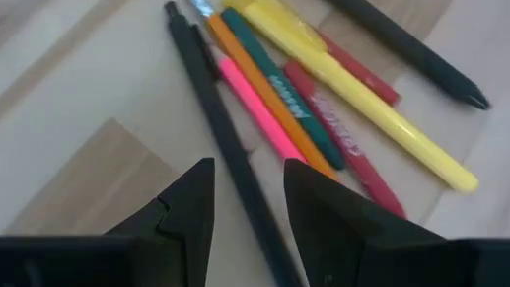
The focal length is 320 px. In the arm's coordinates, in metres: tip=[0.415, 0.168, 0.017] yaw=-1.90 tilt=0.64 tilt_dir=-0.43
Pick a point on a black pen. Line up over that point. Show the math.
Black pen: pixel (219, 123)
Spot straight below the gripper: (242, 176)
Offset right in the picture ≈ -0.008 m
Offset up in the picture ≈ 0.021 m
Picture right, in the arm's axes = (cos(yaw), sin(yaw)) = (cos(-1.90), sin(-1.90)) = (-0.323, -0.946)
Picture up, in the arm's axes = (-sin(yaw), cos(yaw)) = (0.946, -0.323)
Move = offset right · picture right + offset up · picture up = -0.008 · (-0.323, -0.946) + 0.021 · (0.946, -0.323) = (0.022, 0.001) m
New position = tip + move = (0.415, 0.168) + (0.022, 0.001) = (0.437, 0.169) m
Length of the move = √(0.022² + 0.001²) = 0.022 m
Lined up to begin with (within 0.02 m)? 0.022 ≥ 0.02, so no
